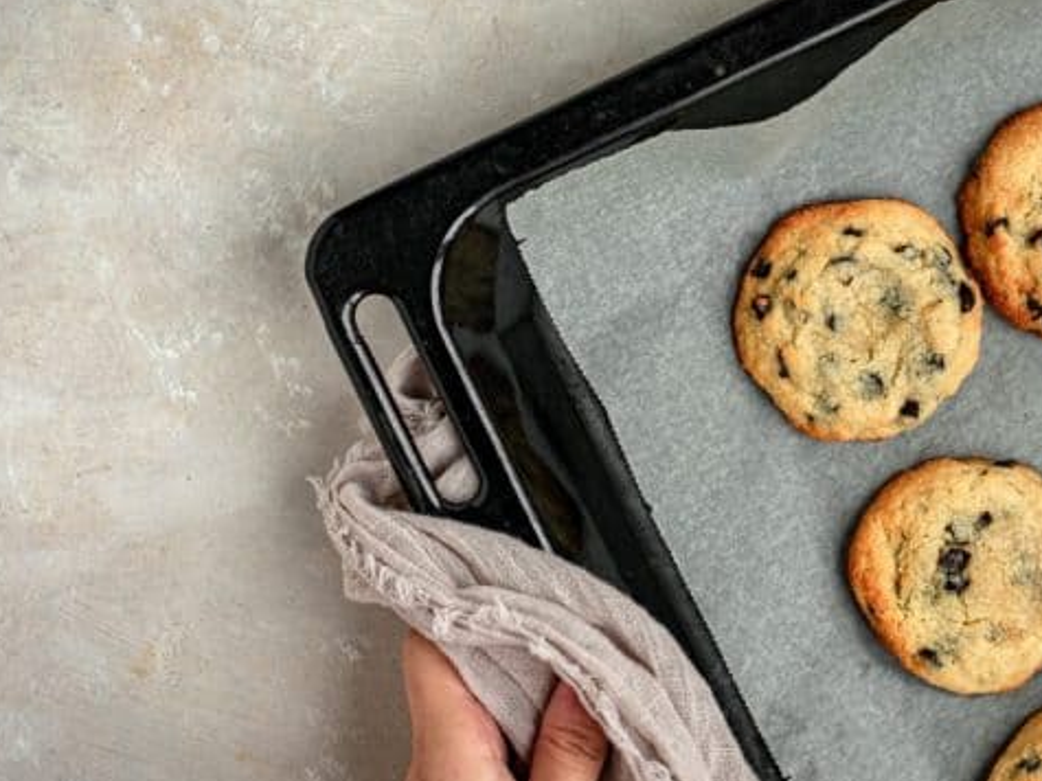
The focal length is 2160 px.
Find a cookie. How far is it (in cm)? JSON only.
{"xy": [856, 319], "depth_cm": 69.9}
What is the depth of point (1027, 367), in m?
0.710
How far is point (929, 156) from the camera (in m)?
0.702
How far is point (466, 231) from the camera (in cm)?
69.1
